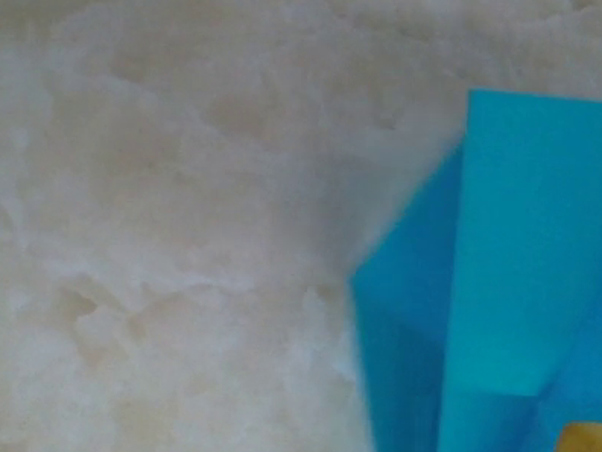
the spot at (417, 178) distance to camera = 265 mm
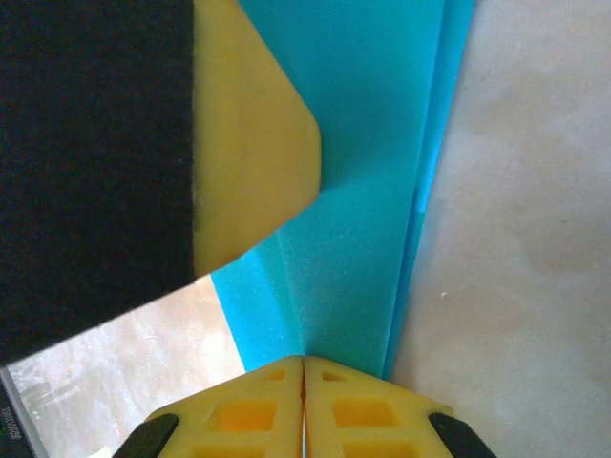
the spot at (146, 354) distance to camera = 158 mm
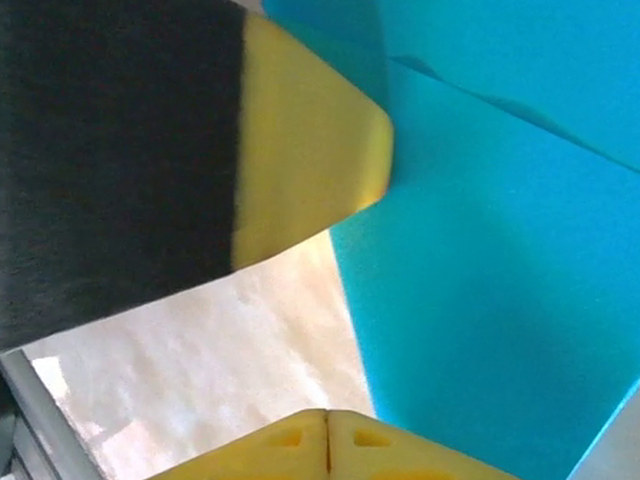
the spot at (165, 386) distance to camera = 178 mm
